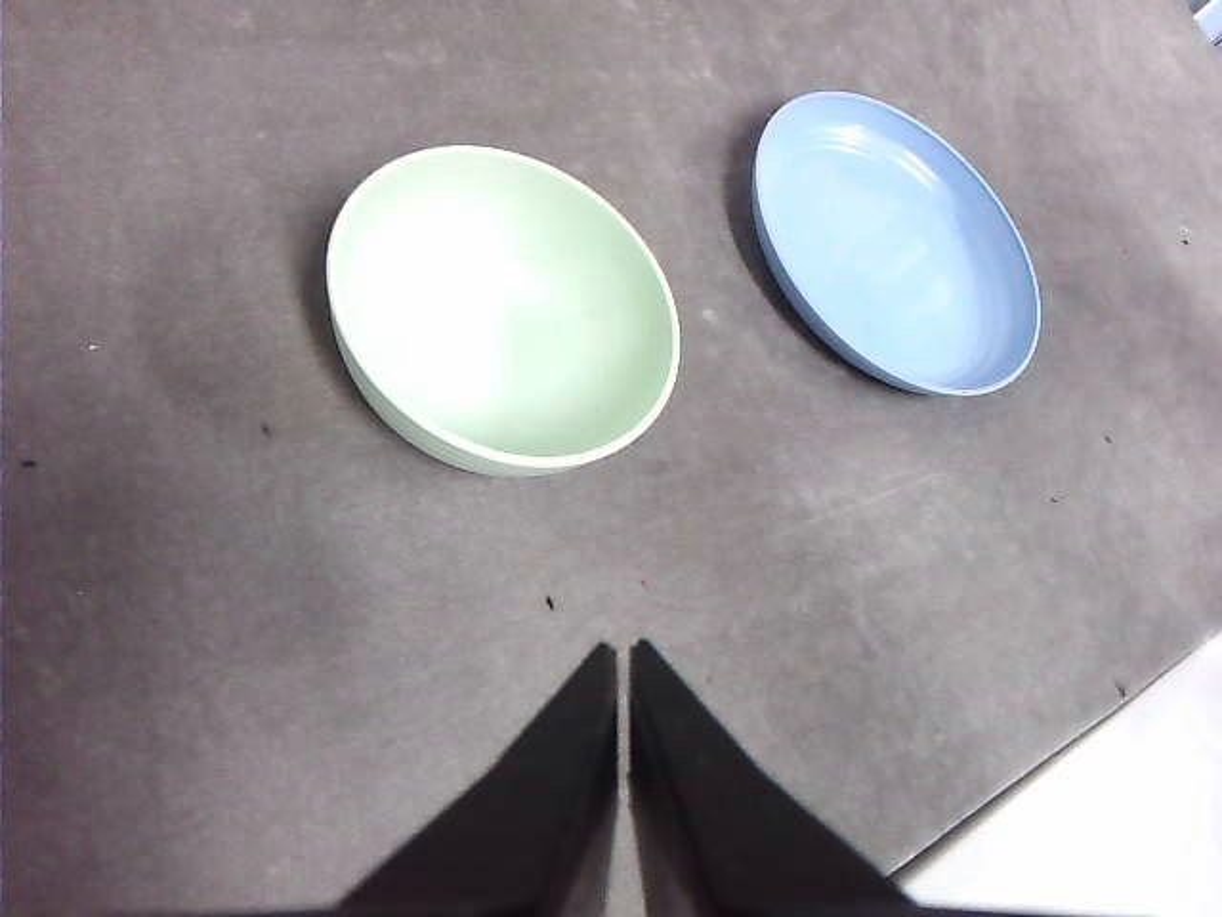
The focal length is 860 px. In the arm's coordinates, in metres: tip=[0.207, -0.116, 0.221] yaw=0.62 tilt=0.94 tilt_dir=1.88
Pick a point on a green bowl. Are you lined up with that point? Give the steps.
Green bowl: at (506, 323)
Going straight down, the gripper lands at: (394, 834)
Error right in the picture ≈ 0.019 m
Error up in the picture ≈ 0.201 m
Picture right, in the arm's axes = (cos(yaw), sin(yaw)) = (cos(0.62), sin(0.62)) = (0.814, 0.581)
Picture up, in the arm's axes = (-sin(yaw), cos(yaw)) = (-0.581, 0.814)
Move = error right × picture right + error up × picture up = 0.019 × (0.814, 0.581) + 0.201 × (-0.581, 0.814) = (-0.101, 0.175) m
New position = tip + move = (0.207, -0.116) + (-0.101, 0.175) = (0.106, 0.059) m
Distance to move = √((-0.101)² + 0.175²) = 0.202 m
Lined up (within 0.02 m)? 0.202 ≥ 0.02, so no
